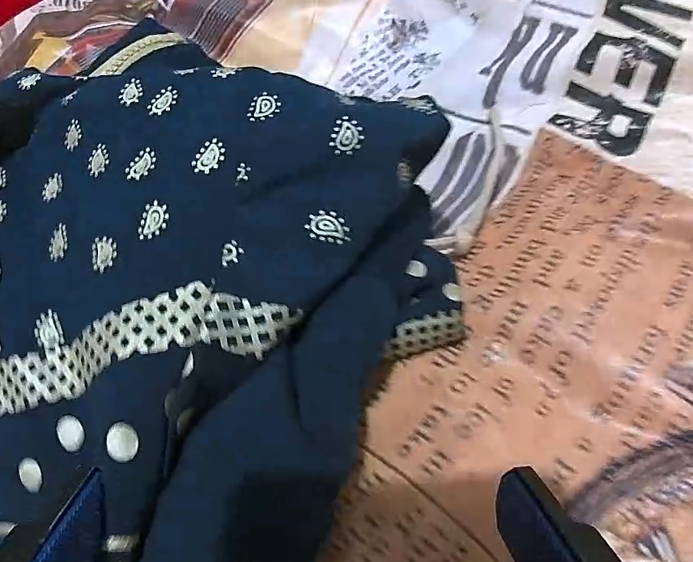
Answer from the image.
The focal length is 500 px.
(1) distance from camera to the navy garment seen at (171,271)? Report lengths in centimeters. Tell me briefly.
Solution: Looks like 12.8 centimeters.
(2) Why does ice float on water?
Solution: Ice is less dense than liquid water.
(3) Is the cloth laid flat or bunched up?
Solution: Loosely folded and bunched up
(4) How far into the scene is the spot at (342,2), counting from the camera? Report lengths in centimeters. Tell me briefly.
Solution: 26.1 centimeters or so.
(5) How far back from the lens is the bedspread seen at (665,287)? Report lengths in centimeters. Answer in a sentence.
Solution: The camera is 14.8 centimeters from the bedspread seen at (665,287).
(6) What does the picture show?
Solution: A dark blue patterned piece of clothing or cloth lies on a fabric printed with newspaper-style text, with two gripper tips at the bottom edge.
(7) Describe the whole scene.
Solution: A navy cloth with pale paisley motifs, dots and a checkered band is heaped on the left. Beneath it is a printed cover with orange-brown and whitish areas carrying lines of text and large dark letters. The dark tips of a gripper poke in at the bottom left and bottom right.
